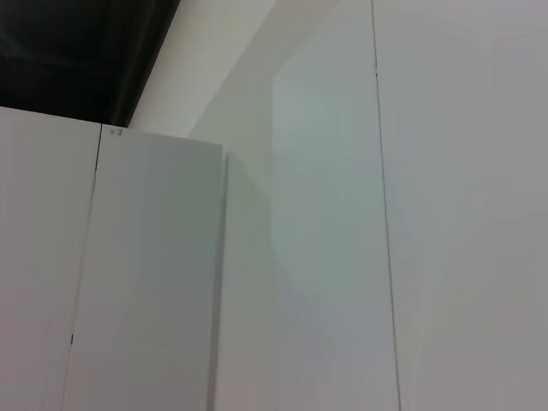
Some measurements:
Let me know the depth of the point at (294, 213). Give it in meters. 1.05
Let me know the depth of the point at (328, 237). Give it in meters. 0.92
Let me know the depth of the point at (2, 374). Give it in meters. 1.32
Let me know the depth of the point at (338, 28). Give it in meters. 0.98
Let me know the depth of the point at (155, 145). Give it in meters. 1.63
